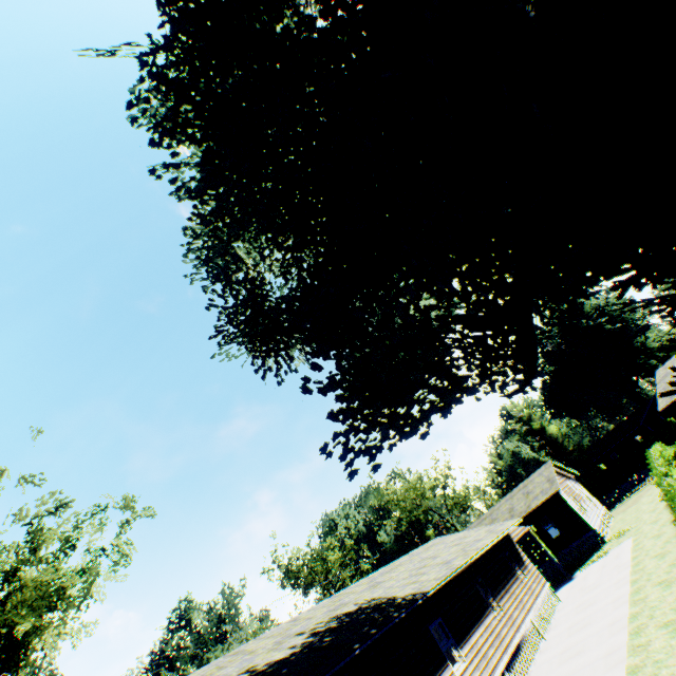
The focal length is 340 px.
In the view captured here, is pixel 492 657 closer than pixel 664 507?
Yes

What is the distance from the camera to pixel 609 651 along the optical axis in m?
11.9

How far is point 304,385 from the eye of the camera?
13617 millimetres

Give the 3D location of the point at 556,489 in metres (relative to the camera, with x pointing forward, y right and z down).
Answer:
(27.97, 18.05, 12.54)

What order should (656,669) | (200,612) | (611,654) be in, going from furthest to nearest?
1. (200,612)
2. (611,654)
3. (656,669)

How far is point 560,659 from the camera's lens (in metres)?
14.0

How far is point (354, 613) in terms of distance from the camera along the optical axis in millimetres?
13125

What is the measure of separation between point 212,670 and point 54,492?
9.83 m

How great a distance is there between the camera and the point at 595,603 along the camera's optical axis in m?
16.8

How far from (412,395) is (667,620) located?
1105 cm

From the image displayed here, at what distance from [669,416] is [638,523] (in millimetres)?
48845

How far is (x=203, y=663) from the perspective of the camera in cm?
7112

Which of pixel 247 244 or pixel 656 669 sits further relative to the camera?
pixel 247 244

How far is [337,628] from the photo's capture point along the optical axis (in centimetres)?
1184

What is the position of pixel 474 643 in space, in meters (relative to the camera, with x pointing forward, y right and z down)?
(14.07, 5.69, 12.73)

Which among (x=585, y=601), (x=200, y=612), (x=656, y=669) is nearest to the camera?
(x=656, y=669)

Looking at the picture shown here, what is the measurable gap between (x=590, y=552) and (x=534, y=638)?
40.3 ft

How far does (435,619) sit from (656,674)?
6.97 metres

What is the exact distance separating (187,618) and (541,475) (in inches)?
3138

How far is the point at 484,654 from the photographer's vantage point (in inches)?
549

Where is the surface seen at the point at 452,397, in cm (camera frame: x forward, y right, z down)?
(962, 326, 170)

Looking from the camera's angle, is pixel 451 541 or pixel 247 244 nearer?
pixel 247 244

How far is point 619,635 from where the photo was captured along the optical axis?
12438 mm
